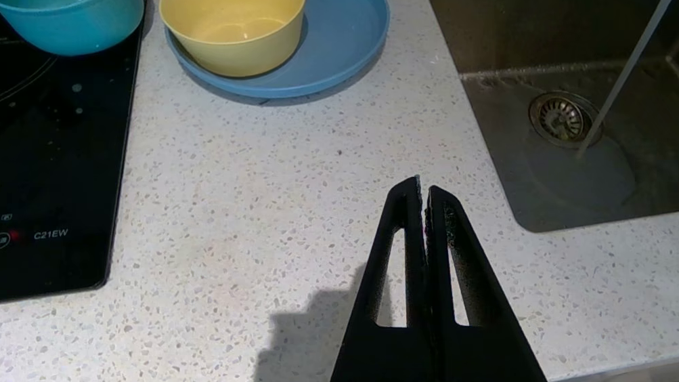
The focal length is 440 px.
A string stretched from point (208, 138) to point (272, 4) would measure 14.9 centimetres.
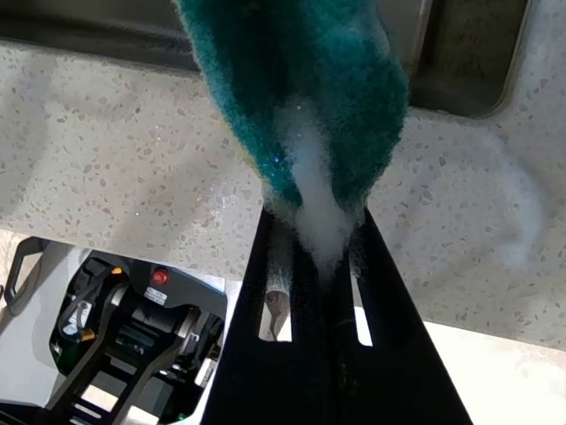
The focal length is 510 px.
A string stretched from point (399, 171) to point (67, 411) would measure 84.4 centimetres.
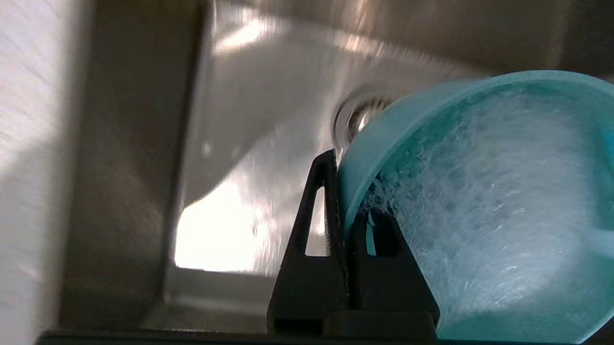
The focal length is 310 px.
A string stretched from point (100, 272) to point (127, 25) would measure 17.7 centimetres.
